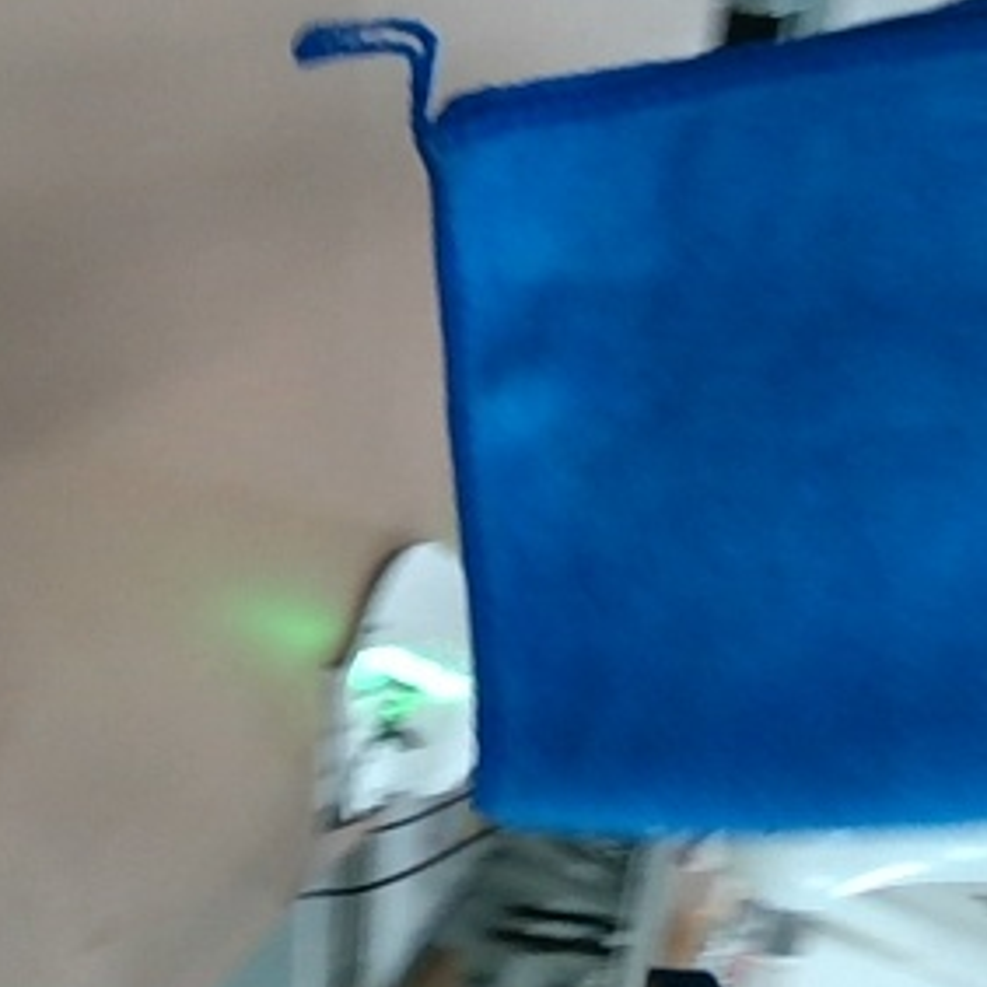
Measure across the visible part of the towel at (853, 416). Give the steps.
True size ≈ 14.6 cm
Edges: (818, 39), (891, 823)
Size in the image = sqrt((891 - 818)^2 + (823 - 39)^2) = 787 px
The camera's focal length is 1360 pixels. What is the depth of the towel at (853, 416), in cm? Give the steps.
Distance from the camera = focal length * true size / size in the image = 1360 * 14.6 / 787 = 25.2 cm
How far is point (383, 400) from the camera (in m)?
0.97
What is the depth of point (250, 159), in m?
0.74
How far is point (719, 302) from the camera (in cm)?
25.4
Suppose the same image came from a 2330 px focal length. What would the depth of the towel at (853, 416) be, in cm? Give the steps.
Distance from the camera = focal length * true size / size in the image = 2330 * 14.6 / 787 = 43.2 cm
